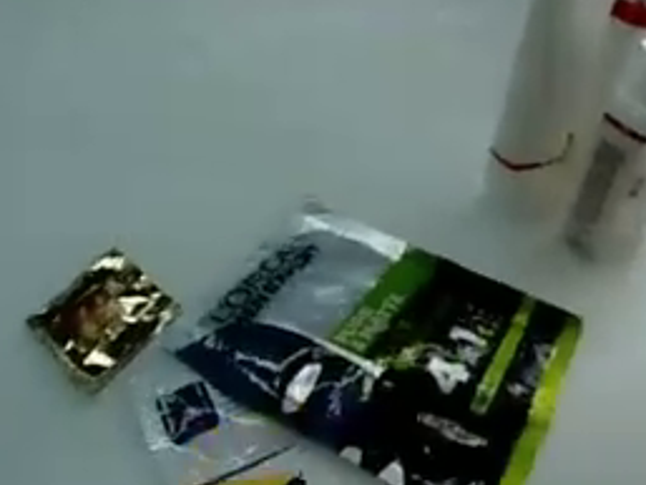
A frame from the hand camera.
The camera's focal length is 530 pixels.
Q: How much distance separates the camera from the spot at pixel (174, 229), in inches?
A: 10.9
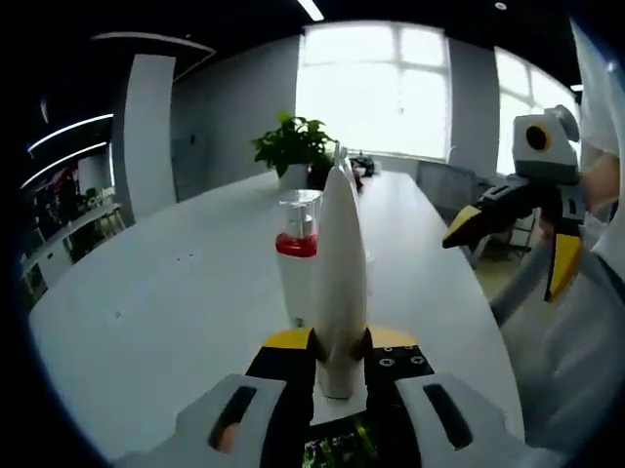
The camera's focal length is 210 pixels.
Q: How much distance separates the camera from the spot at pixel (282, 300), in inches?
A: 11.2
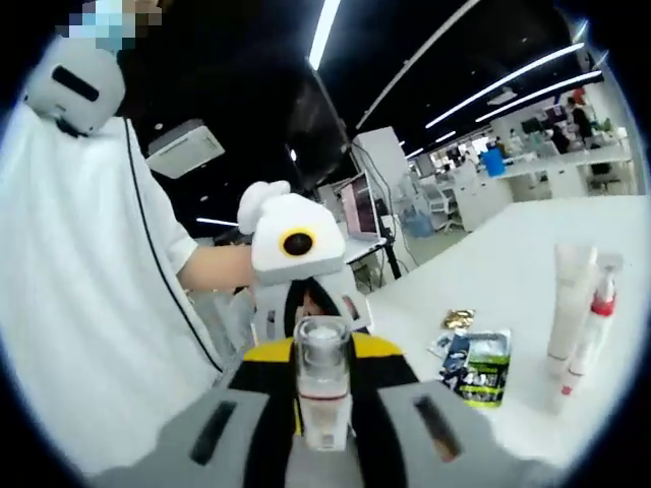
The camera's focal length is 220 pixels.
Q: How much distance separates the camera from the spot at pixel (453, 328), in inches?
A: 12.9
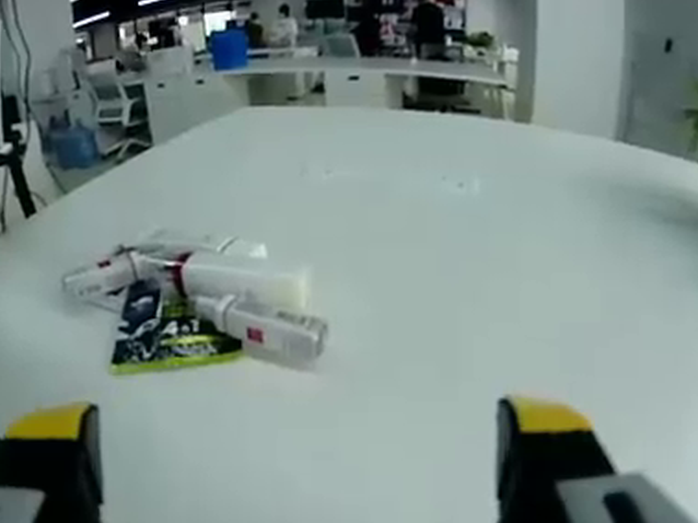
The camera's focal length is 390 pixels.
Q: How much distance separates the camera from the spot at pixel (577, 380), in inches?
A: 10.6
